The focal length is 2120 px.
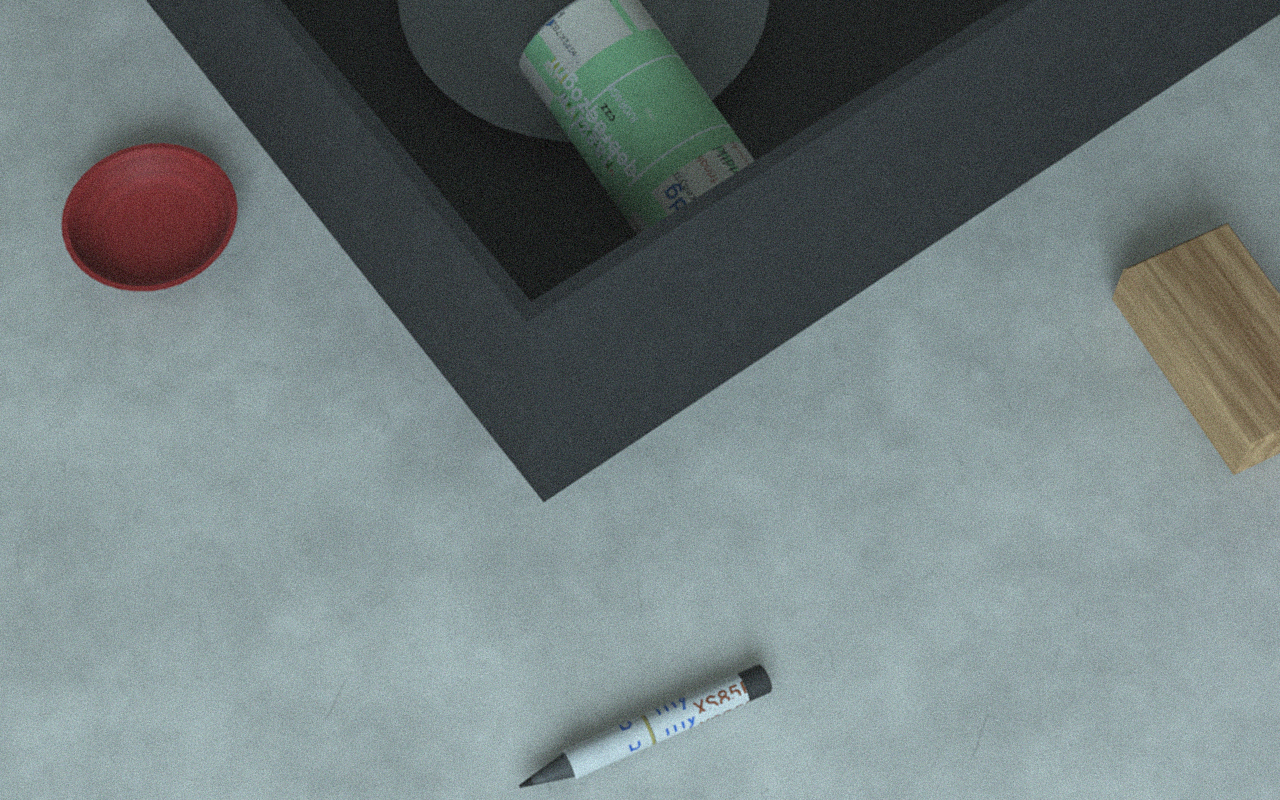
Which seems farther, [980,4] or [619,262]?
[980,4]

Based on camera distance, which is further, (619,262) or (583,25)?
(583,25)

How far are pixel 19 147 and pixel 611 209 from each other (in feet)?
1.00

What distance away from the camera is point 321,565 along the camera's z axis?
3.197 feet

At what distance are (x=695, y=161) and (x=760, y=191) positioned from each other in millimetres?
109

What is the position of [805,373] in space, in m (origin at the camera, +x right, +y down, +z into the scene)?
(0.080, -0.013, 1.021)

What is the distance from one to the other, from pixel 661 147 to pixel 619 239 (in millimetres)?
77

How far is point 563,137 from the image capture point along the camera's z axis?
1057mm

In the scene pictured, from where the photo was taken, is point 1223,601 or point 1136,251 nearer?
point 1223,601

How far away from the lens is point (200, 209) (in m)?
1.06

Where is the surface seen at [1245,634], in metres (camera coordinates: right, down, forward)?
(0.273, 0.106, 0.959)

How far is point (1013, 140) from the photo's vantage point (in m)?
1.02

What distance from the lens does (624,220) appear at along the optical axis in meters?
1.06

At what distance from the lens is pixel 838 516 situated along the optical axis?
986 millimetres

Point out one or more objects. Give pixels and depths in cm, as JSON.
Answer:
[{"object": "block", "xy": [1213, 339], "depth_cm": 99.4}, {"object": "can", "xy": [630, 107], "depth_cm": 99.2}]

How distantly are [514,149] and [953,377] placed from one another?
250 millimetres

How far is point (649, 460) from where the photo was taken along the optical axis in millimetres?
999

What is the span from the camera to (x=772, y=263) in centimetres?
94.7
